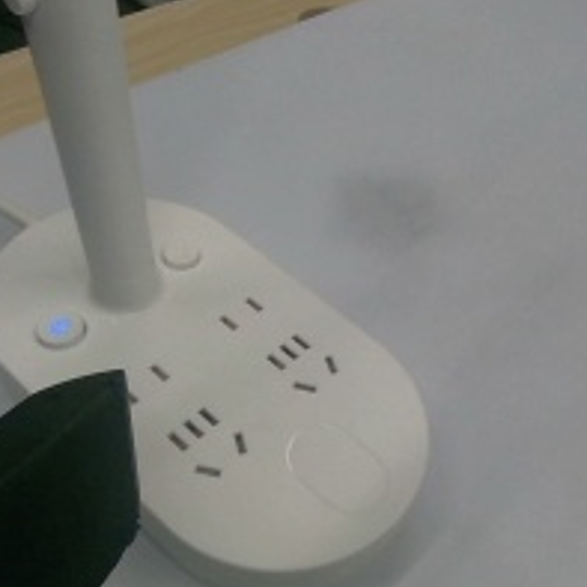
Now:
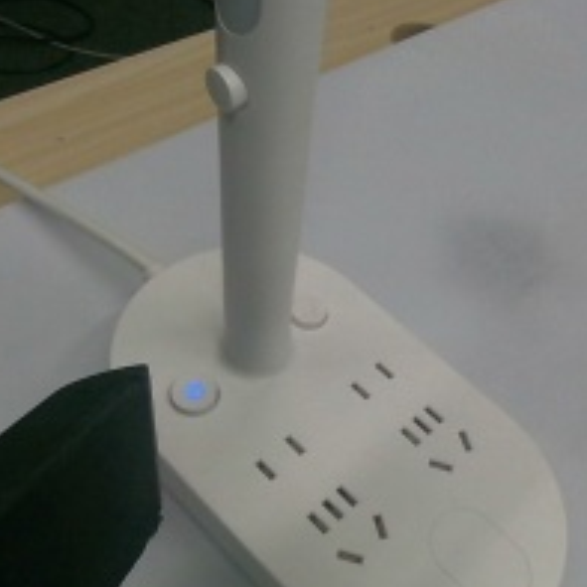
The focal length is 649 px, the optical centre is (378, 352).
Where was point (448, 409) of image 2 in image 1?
[316, 337]
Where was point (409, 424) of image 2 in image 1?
[276, 351]
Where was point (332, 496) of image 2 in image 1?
[193, 417]
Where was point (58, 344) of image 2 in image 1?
out of view
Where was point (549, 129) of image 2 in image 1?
[445, 96]
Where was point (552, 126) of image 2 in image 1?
[448, 93]
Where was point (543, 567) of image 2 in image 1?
[402, 475]
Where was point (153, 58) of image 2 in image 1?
hidden
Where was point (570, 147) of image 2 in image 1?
[465, 111]
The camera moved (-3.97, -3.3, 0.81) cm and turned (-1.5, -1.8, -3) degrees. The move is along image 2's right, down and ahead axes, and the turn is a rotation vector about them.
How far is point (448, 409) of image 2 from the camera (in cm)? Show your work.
In image 1: (316, 337)
Lens distortion: small
Without the rotation = (316, 337) rotated by (1.5, 1.8, 3) degrees = (338, 317)
Parallax in x = 338 - 448 = -110 px
Pixels from centre = 338 - 378 = -40 px
Depth = (focal length · move right - pixels from centre · move ahead) / parallax = (649 · (-3.97) - (-40) · 0.81) / (-110) = (-2576.53 - (-32.4)) / (-110) = -2544.13 / (-110) = 23.1 cm
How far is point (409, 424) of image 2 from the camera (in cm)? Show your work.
In image 1: (276, 351)
Lens distortion: small
Without the rotation = (276, 351) rotated by (1.5, 1.8, 3) degrees = (297, 329)
Parallax in x = 297 - 409 = -112 px
Pixels from centre = 297 - 378 = -81 px
Depth = (focal length · move right - pixels from centre · move ahead) / parallax = (649 · (-3.97) - (-81) · 0.81) / (-112) = (-2576.53 - (-65.61)) / (-112) = -2510.92 / (-112) = 22.4 cm
